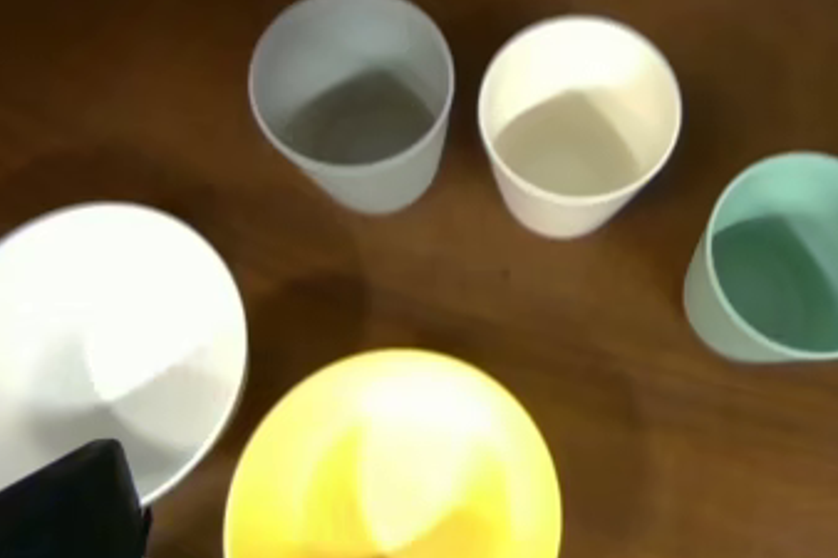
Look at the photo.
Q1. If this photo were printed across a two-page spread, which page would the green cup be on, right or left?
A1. right

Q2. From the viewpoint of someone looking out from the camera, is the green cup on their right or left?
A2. right

